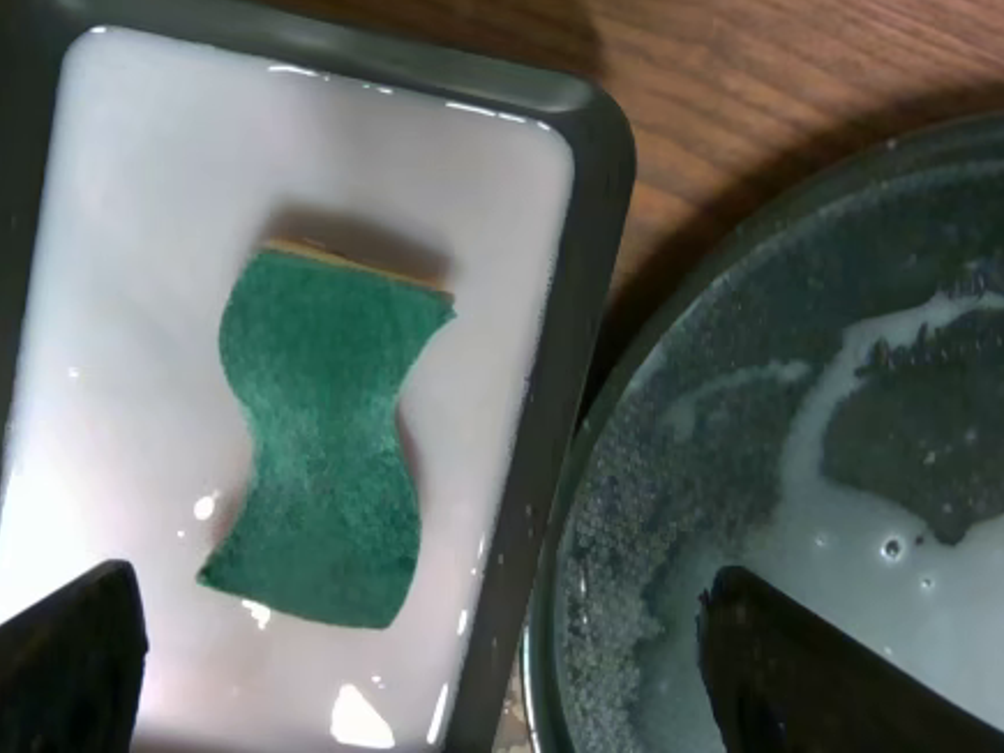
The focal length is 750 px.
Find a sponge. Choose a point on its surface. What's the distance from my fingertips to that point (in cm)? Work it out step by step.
Where the fingertips would meet: at (415, 604), depth ≈ 9.5 cm
Sponge: at (328, 329), depth ≈ 22.7 cm
Ahead = object depth - fingertip depth = 22.7 - 9.5 = 13.2 cm
Right of the fingertips ≈ -2.8 cm
Down from the fingertips ≈ -3.7 cm
Total distance = √(ahead² + right² + down²) = √(13.2² + (-2.8)² + (-3.7)²) = 14.0 cm
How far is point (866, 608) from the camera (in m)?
0.28
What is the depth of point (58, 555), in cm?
25.8
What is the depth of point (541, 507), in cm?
25.3
